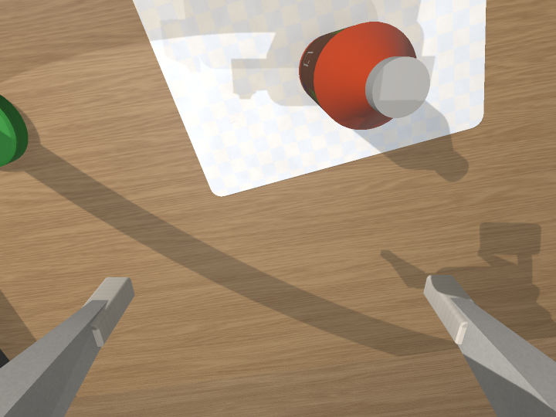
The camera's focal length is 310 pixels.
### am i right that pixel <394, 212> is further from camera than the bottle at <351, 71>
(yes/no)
Yes

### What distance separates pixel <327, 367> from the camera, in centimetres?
150.2 centimetres

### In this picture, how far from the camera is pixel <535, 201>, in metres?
0.424 metres

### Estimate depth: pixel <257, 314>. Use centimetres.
50.0 centimetres

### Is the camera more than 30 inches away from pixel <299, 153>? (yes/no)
No

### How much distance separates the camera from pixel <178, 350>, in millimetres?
531 millimetres

